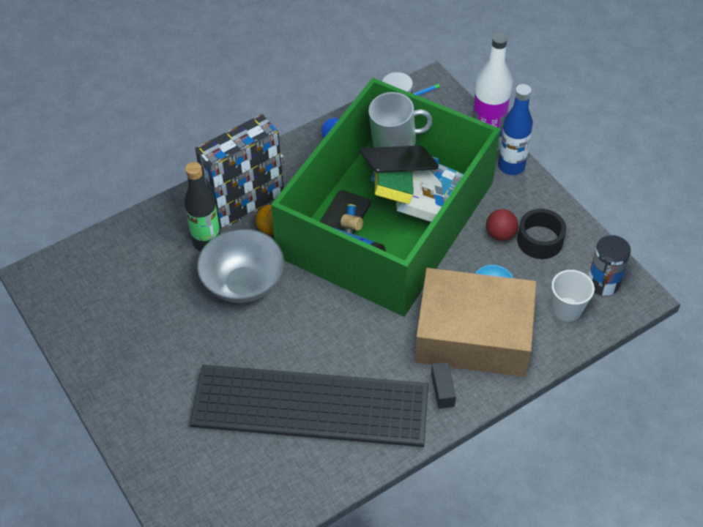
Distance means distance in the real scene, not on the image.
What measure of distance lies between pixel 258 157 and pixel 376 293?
36.6 centimetres

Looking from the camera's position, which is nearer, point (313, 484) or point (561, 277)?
point (313, 484)

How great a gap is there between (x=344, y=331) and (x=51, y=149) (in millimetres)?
1881

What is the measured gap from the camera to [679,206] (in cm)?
356.2

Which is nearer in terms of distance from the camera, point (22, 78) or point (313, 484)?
point (313, 484)

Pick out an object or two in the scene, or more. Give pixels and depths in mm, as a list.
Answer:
- mug (395,114): 2376 mm

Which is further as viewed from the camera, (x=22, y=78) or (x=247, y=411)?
(x=22, y=78)

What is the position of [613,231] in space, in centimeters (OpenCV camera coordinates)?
(81.5, -9.9, 350.6)

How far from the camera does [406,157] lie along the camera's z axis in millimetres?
2297

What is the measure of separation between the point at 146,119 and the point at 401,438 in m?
2.082

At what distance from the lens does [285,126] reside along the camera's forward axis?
3.783m

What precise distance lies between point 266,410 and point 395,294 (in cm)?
33.6

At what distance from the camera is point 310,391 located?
83.13 inches

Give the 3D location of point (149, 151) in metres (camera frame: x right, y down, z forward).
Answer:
(-0.667, -0.372, 3.723)

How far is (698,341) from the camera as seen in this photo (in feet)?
10.716

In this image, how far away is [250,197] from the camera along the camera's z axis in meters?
2.343

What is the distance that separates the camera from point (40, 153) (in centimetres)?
372.2

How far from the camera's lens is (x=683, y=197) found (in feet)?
11.756
